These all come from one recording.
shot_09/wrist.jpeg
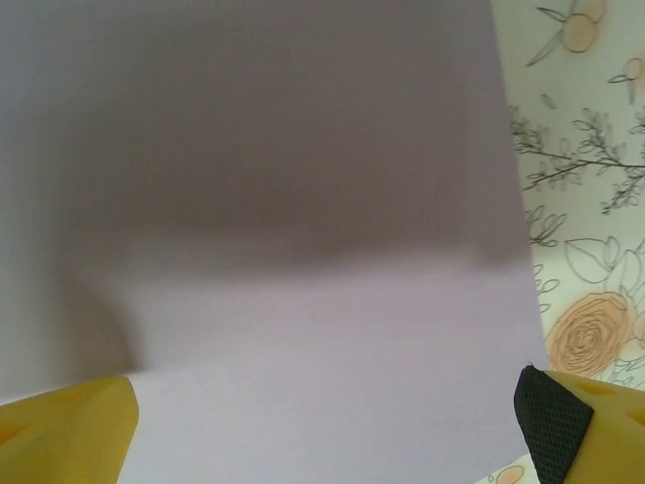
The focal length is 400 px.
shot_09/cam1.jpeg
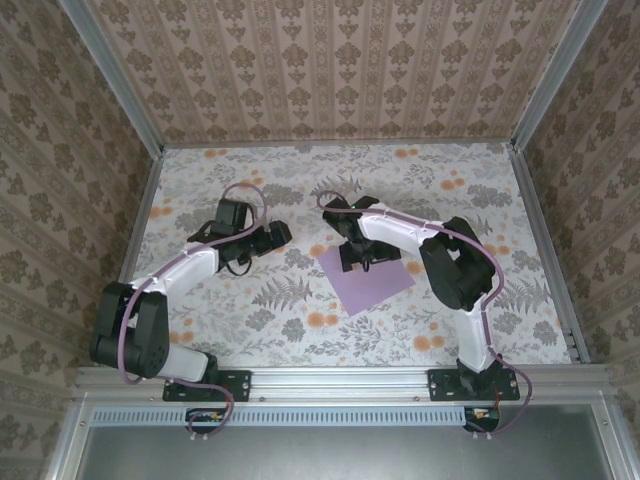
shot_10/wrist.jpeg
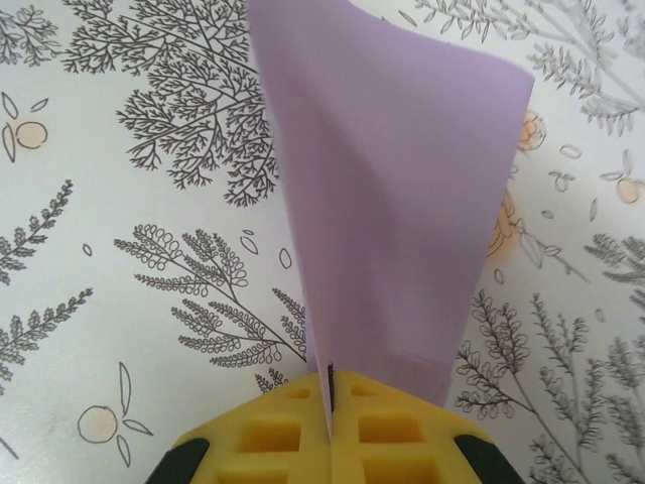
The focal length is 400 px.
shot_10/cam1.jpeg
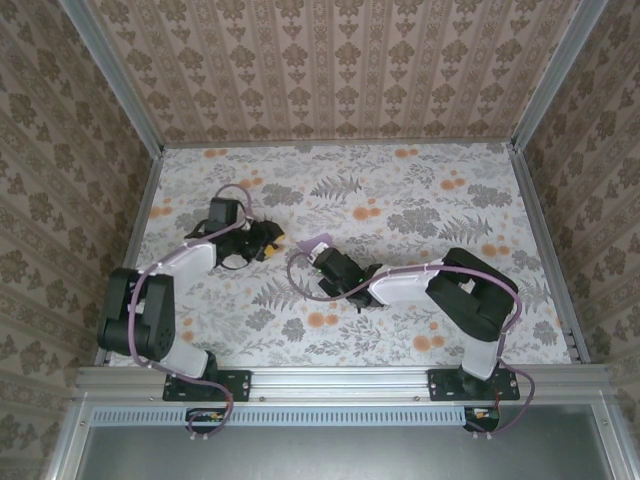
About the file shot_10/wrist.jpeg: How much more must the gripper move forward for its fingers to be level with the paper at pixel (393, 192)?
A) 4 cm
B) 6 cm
A
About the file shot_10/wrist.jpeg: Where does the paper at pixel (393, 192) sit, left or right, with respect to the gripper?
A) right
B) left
A
